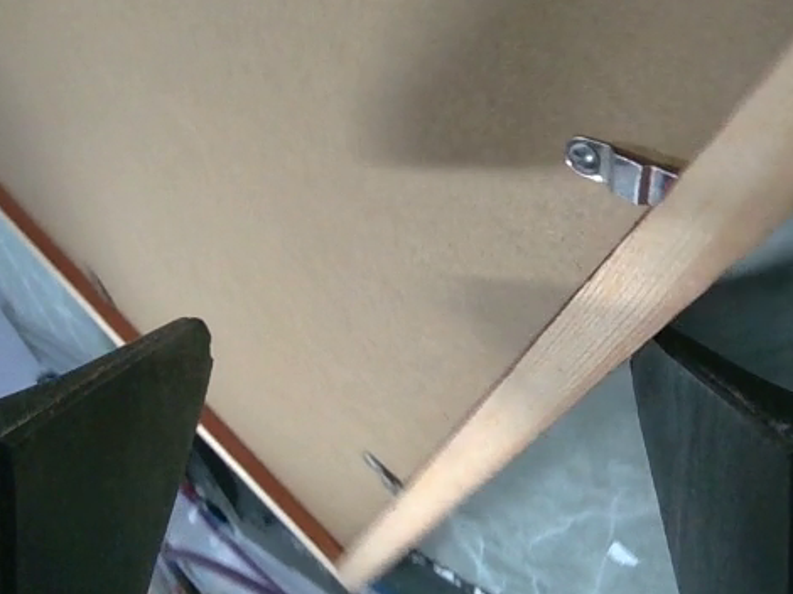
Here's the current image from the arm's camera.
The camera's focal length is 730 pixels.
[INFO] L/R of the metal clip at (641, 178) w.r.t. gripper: right
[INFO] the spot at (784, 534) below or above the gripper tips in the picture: below
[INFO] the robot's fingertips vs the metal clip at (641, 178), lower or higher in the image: lower
